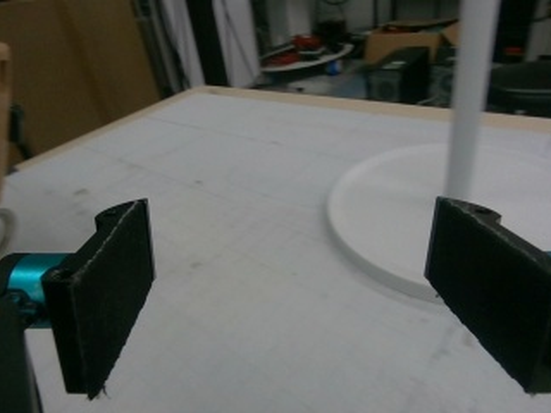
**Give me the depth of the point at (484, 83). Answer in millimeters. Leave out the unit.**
258

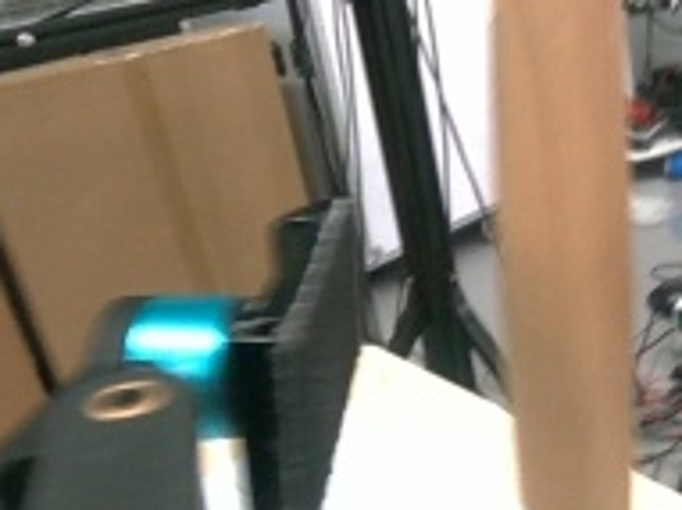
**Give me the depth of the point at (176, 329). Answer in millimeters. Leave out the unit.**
84

